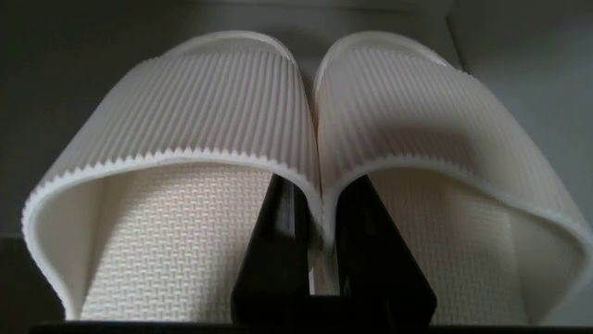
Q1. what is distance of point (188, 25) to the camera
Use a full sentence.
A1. From the lens, point (188, 25) is about 24.8 cm away.

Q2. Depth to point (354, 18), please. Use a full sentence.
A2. Measured from the camera, point (354, 18) is 25.4 cm away.

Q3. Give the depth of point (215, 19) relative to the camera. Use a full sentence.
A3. Relative to the camera, point (215, 19) sits at a depth of 24.9 cm.

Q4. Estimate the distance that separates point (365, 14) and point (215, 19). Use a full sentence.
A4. From point (365, 14) to point (215, 19) it is 12.6 cm.

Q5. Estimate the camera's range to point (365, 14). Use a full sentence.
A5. Point (365, 14) lies at roughly 25.8 cm from the camera.

